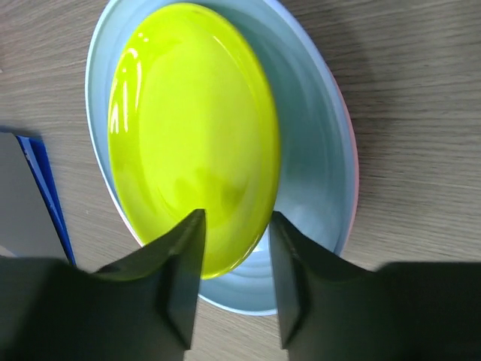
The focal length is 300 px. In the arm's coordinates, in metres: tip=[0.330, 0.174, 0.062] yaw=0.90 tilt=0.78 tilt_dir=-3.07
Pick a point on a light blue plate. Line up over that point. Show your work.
Light blue plate: at (308, 150)
Spot straight below the gripper: (242, 211)
Gap right in the picture ≈ 0.024 m
Gap up in the picture ≈ 0.032 m
Picture right, in the arm's axes = (cos(yaw), sin(yaw)) = (cos(0.90), sin(0.90)) = (0.622, 0.783)
Picture up, in the arm's axes = (-sin(yaw), cos(yaw)) = (-0.783, 0.622)
Move = gap right * picture right + gap up * picture up = 0.024 * (0.622, 0.783) + 0.032 * (-0.783, 0.622) = (-0.010, 0.039) m
Target = tip + move = (0.330, 0.174) + (-0.010, 0.039) = (0.320, 0.213) m
Distance to move = sqrt((-0.010)^2 + 0.039^2) = 0.040 m
Lined up to begin with (within 0.02 m)? 0.040 >= 0.02, so no
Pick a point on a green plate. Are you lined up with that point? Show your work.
Green plate: at (188, 136)
Spot straight below the gripper: (242, 211)
Gap right in the picture ≈ -0.045 m
Gap up in the picture ≈ 0.034 m
Picture right, in the arm's axes = (cos(yaw), sin(yaw)) = (cos(0.90), sin(0.90)) = (0.622, 0.783)
Picture up, in the arm's axes = (-sin(yaw), cos(yaw)) = (-0.783, 0.622)
Move = gap right * picture right + gap up * picture up = -0.045 * (0.622, 0.783) + 0.034 * (-0.783, 0.622) = (-0.055, -0.014) m
Target = tip + move = (0.330, 0.174) + (-0.055, -0.014) = (0.275, 0.160) m
Distance to move = sqrt((-0.055)^2 + (-0.014)^2) = 0.057 m
Lined up (within 0.02 m)? 0.057 >= 0.02, so no
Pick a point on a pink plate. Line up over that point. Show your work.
Pink plate: at (356, 182)
Spot straight below the gripper: (242, 211)
Gap right in the picture ≈ 0.054 m
Gap up in the picture ≈ 0.026 m
Picture right, in the arm's axes = (cos(yaw), sin(yaw)) = (cos(0.90), sin(0.90)) = (0.622, 0.783)
Picture up, in the arm's axes = (-sin(yaw), cos(yaw)) = (-0.783, 0.622)
Move = gap right * picture right + gap up * picture up = 0.054 * (0.622, 0.783) + 0.026 * (-0.783, 0.622) = (0.013, 0.058) m
Target = tip + move = (0.330, 0.174) + (0.013, 0.058) = (0.343, 0.232) m
Distance to move = sqrt(0.013^2 + 0.058^2) = 0.059 m
Lined up to begin with (within 0.02 m)? 0.059 >= 0.02, so no
